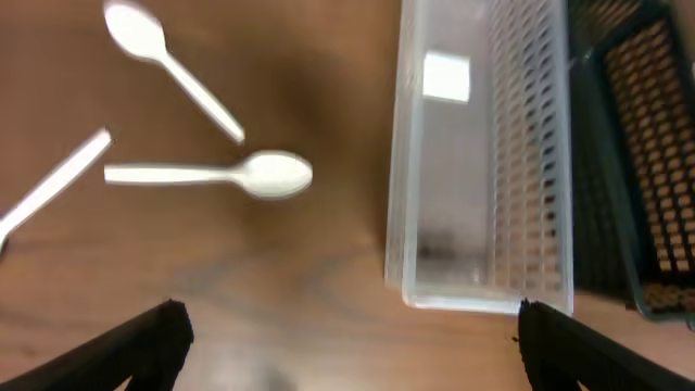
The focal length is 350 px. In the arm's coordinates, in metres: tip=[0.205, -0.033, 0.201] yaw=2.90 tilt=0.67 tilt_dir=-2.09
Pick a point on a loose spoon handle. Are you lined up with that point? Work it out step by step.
Loose spoon handle: pixel (54, 186)
Going straight down, the gripper lands at: (294, 279)
Gap right in the image ≈ -0.190 m
Gap up in the image ≈ 0.070 m
Image right, in the arm's axes = (cos(yaw), sin(yaw)) = (cos(2.90), sin(2.90)) = (-0.971, 0.239)
Image up, in the arm's axes = (-sin(yaw), cos(yaw)) = (-0.239, -0.971)
Move = gap right × image right + gap up × image up = -0.190 × (-0.971, 0.239) + 0.070 × (-0.239, -0.971) = (0.168, -0.113) m
New position = tip + move = (0.205, -0.033) + (0.168, -0.113) = (0.373, -0.146) m
Distance to move = √(0.168² + (-0.113)²) = 0.202 m
Lined up (within 0.02 m)? 0.202 ≥ 0.02, so no
